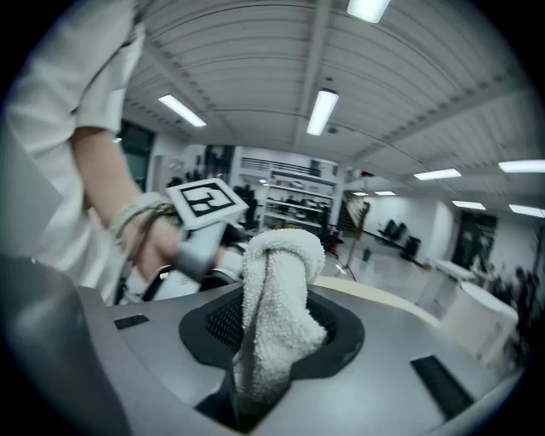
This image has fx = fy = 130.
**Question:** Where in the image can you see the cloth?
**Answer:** (277, 315)

